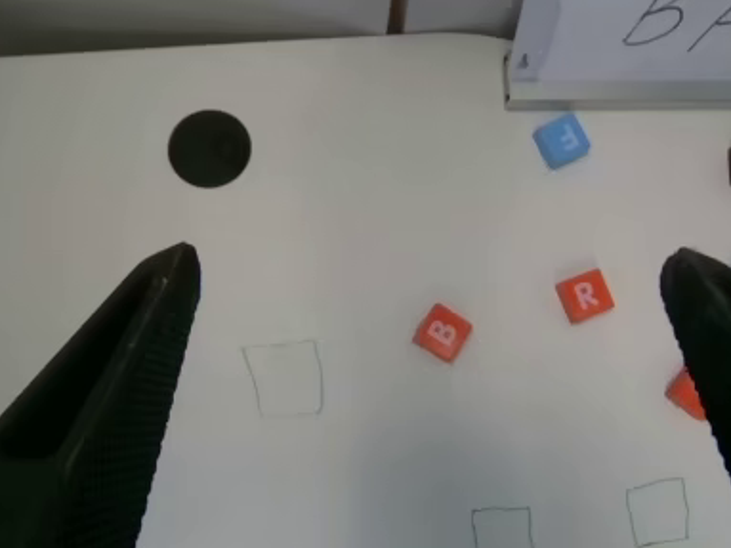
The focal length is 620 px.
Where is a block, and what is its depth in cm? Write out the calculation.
Pixel: (562, 138)
Edges: (541, 152), (583, 130)
Size in the image = √((583 − 541)² + (152 − 130)²) = 47 px
Real size ≈ 3.5 cm
Depth = focal length × real size / size in the image = 620 × 3.5 / 47 = 46.2 cm
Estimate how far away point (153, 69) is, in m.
0.448
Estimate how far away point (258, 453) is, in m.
0.412
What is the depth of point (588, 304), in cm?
42.8
